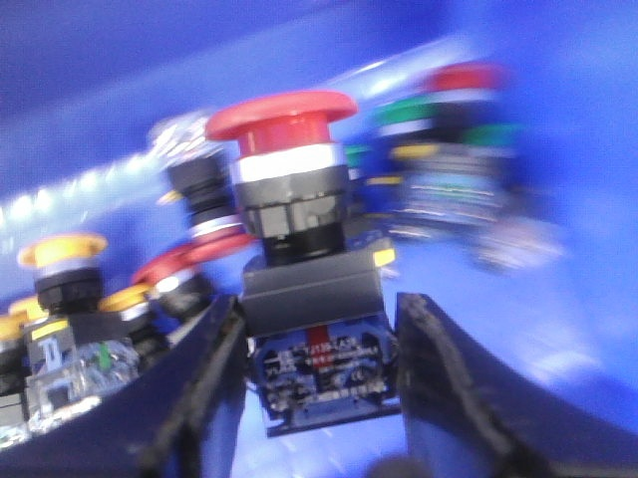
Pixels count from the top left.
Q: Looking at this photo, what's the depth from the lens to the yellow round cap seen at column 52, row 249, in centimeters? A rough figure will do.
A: ~24 centimeters
